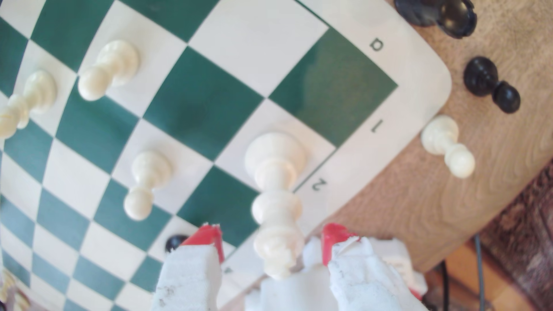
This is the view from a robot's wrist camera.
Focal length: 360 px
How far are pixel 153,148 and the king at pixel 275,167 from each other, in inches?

2.1 in

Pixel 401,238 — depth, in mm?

180 mm

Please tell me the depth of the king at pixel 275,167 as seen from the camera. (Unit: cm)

13.1 cm

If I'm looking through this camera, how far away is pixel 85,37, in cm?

11.0 cm

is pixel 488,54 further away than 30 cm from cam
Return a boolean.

False

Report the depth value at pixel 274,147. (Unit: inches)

5.4 in

